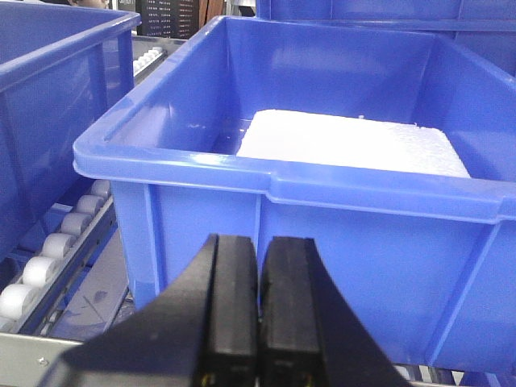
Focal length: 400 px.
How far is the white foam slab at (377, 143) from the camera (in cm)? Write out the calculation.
Actual size: about 24.0 cm
Opposite edges: (245, 131), (456, 151)
Size in pixels = sqrt((456 - 245)^2 + (151 - 131)^2) = 212 px
Distance = focal length * actual size / size in pixels = 400 * 24.0 / 212 = 45.3 cm
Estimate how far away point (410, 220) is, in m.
0.229
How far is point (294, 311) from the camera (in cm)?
8.3
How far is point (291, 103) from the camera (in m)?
0.671
